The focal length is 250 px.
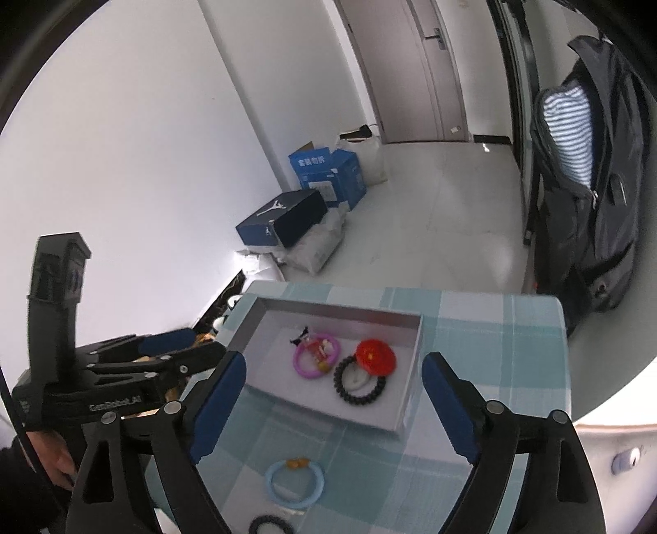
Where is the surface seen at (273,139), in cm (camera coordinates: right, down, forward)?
(-33.4, -77.6, 116.9)

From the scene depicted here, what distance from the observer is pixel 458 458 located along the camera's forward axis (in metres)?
0.154

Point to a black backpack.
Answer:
[591, 197]

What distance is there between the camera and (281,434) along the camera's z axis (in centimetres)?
21.7

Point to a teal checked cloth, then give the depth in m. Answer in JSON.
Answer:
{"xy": [492, 349], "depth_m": 0.208}

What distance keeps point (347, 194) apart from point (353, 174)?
13.3 cm

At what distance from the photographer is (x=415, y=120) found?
1.855m

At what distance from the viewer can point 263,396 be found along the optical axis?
9.95 inches

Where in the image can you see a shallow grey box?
(404,415)

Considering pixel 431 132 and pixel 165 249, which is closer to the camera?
pixel 165 249

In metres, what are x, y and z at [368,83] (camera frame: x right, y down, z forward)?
(0.292, -1.801, 1.733)

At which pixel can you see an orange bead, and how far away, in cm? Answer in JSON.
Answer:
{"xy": [293, 463], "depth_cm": 18.5}

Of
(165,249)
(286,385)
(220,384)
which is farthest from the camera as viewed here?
(165,249)

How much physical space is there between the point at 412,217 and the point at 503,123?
4.824 feet

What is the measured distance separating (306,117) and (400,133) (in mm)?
1111

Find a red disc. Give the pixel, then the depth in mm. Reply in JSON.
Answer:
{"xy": [375, 357], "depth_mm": 229}

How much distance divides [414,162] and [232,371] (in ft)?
6.208

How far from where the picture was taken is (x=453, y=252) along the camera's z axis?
0.912 m

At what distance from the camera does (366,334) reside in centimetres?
24.9

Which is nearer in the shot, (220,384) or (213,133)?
(220,384)

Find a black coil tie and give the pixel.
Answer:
[359, 388]

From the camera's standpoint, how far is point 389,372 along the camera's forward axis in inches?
8.76

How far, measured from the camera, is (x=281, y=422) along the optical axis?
0.227 m
